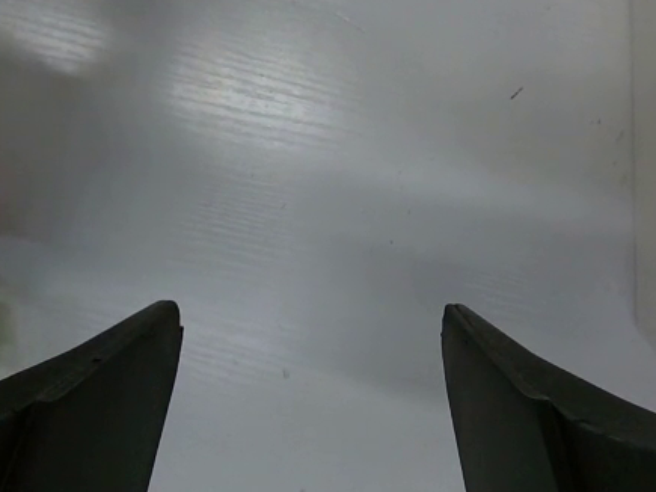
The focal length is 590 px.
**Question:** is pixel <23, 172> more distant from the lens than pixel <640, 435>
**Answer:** Yep.

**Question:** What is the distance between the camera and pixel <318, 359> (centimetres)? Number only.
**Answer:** 27.5

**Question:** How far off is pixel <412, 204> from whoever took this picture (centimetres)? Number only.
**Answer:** 25.5

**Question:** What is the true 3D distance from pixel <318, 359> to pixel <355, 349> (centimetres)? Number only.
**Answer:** 1.8

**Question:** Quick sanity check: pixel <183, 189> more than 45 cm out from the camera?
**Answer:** Nope.

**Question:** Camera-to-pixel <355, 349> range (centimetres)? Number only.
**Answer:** 27.2

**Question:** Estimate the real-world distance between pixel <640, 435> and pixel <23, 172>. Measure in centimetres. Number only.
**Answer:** 27.3

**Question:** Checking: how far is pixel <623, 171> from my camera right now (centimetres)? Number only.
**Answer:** 24.3

